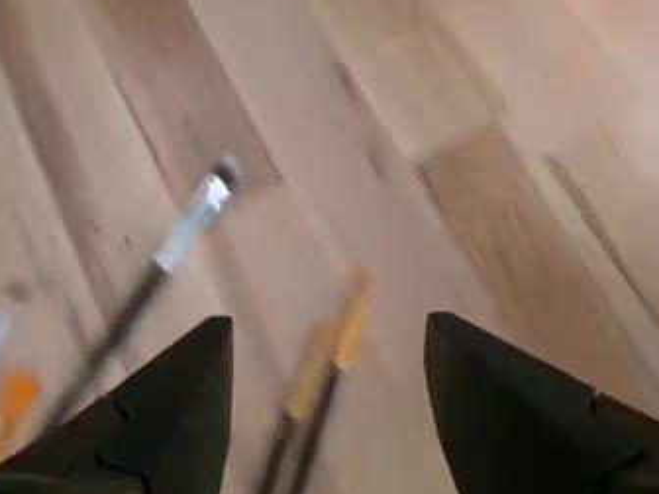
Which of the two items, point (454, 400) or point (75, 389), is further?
point (75, 389)

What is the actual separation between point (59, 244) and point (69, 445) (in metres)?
0.21

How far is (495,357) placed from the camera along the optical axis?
88mm

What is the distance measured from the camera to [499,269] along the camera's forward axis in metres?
0.24

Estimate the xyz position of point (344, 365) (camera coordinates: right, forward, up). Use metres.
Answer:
(0.005, 0.233, -0.043)

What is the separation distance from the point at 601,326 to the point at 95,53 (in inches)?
9.07

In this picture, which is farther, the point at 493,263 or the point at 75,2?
the point at 75,2

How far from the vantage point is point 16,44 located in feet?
0.89

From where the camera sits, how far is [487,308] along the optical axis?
9.26 inches

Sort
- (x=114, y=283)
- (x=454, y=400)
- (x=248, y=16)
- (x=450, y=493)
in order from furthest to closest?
(x=248, y=16) → (x=114, y=283) → (x=450, y=493) → (x=454, y=400)

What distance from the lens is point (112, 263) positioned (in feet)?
0.81

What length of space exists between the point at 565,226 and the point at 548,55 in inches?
2.72

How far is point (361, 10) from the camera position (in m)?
0.26

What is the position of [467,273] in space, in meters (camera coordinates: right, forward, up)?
(0.050, 0.238, -0.010)

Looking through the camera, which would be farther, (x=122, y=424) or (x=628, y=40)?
(x=628, y=40)

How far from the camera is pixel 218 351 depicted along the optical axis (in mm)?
88

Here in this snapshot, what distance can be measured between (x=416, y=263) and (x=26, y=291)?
0.15 m

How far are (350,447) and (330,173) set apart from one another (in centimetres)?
10.2

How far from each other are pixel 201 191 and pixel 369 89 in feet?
0.26

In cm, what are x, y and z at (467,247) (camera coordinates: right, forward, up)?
(5.1, 24.0, 0.0)

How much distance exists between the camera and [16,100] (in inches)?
10.48

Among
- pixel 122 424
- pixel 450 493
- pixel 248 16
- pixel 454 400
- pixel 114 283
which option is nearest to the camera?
pixel 122 424

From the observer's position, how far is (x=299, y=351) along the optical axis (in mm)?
235
